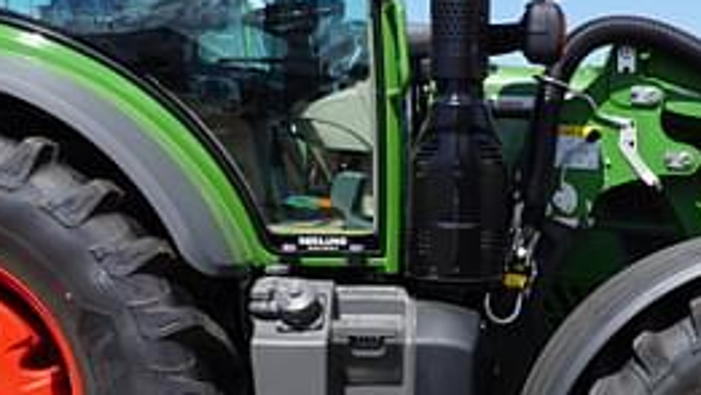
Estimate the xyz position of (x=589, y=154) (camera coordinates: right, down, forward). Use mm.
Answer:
(791, -142, 3686)

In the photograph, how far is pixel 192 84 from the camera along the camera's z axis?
3.56m

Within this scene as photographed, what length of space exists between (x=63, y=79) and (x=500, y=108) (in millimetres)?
1496

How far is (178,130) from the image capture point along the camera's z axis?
3.47 meters

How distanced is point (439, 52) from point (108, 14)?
3.45ft

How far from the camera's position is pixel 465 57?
10.9 feet

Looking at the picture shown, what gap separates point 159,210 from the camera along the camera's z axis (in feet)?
10.3

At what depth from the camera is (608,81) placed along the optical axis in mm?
3684

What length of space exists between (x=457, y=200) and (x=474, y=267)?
8.2 inches

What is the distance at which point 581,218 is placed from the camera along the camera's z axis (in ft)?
12.3

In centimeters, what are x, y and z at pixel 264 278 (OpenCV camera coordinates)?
(-26, 24, 345)

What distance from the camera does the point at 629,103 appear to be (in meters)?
3.67

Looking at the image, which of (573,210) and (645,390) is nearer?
(645,390)

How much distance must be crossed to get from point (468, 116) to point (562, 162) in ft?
1.62

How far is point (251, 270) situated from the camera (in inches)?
135

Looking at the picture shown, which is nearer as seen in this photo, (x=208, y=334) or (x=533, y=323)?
(x=208, y=334)

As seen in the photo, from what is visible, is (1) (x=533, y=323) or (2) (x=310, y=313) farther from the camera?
(1) (x=533, y=323)

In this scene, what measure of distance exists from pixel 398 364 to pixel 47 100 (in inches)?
48.6

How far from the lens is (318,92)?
3580mm

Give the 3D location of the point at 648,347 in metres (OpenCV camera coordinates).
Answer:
(0.83, 0.42, 3.09)

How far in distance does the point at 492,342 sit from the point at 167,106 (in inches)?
50.1
